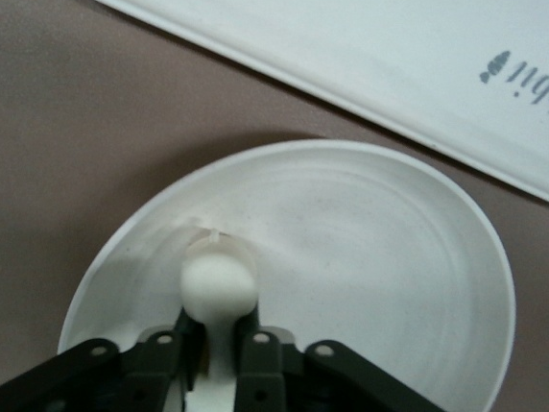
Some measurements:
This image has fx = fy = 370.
Report fingertip-to-plate @ (386, 239) range. (in cm)
8.3
Tell the distance of the fingers tips to the bun @ (218, 283). (in cm)
4.4
